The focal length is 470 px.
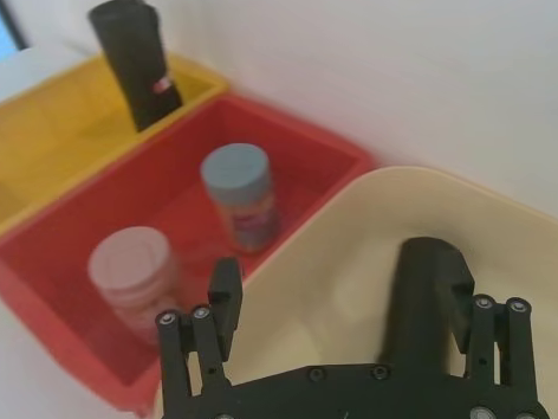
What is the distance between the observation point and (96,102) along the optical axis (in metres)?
0.529

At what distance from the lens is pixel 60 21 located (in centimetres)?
69.2

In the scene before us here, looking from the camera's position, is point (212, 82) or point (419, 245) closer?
point (419, 245)

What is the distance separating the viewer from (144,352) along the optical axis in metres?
0.345

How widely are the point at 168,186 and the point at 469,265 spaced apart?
268mm

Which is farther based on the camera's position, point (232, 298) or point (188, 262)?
point (188, 262)

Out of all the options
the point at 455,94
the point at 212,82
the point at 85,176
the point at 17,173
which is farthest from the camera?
the point at 17,173

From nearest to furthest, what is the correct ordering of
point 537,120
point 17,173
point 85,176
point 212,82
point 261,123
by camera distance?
point 537,120, point 85,176, point 261,123, point 212,82, point 17,173

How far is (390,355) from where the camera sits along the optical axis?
0.294 metres

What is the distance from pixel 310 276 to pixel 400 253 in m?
0.077

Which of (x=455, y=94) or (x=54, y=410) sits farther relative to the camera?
(x=54, y=410)

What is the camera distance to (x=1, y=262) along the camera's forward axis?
33.1cm

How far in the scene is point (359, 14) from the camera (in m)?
0.320

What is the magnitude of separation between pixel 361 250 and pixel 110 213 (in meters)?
0.208

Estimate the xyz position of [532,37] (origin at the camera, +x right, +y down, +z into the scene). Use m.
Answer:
(0.141, -0.096, 0.240)

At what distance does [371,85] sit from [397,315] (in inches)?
6.78

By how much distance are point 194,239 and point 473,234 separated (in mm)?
228

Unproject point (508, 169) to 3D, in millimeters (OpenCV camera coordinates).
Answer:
(159, -27, 307)

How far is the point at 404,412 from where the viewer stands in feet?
0.347

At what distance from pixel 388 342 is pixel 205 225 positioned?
190 millimetres

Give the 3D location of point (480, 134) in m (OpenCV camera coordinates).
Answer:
(0.140, -0.052, 0.309)

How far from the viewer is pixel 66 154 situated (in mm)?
515

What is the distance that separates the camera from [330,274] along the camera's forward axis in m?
0.351
